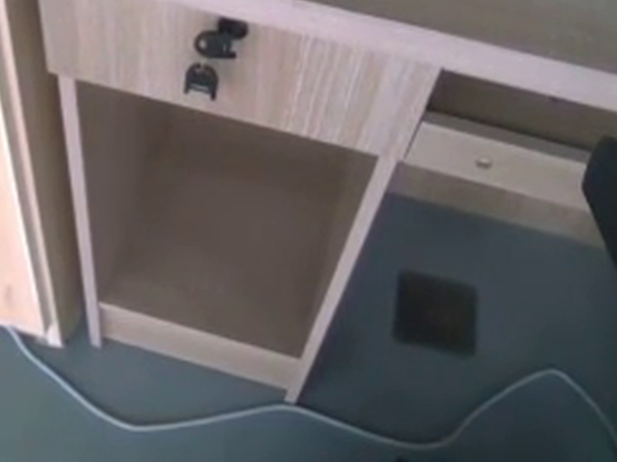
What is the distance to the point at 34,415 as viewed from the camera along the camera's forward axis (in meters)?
0.989

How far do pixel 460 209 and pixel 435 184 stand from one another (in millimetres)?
60

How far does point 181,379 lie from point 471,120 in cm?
57.8

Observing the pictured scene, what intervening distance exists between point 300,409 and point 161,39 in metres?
0.627

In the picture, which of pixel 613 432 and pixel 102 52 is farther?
pixel 613 432

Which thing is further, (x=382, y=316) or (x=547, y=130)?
(x=382, y=316)

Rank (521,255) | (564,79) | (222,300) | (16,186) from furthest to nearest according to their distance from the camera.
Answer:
1. (521,255)
2. (222,300)
3. (16,186)
4. (564,79)

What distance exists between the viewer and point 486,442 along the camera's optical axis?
3.556 ft

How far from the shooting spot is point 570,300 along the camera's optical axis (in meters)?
1.218

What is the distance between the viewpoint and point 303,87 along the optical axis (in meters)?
0.579

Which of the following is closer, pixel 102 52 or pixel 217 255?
pixel 102 52

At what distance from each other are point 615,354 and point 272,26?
840mm

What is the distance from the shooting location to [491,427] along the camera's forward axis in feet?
3.593

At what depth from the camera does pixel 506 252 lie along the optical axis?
49.10 inches

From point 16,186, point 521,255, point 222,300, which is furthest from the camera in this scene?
point 521,255

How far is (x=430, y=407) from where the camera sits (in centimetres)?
109.5

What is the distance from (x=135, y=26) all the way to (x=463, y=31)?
0.210 meters

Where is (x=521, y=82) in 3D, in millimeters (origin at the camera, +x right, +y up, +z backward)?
(128, 91, -531)

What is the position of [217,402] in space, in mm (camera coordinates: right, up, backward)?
(-118, -216, -1045)

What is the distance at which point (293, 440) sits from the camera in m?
1.039

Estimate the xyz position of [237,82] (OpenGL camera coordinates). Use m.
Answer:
(-0.051, 0.104, -0.579)

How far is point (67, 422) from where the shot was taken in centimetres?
99.4

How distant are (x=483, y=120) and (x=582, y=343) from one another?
0.653 meters
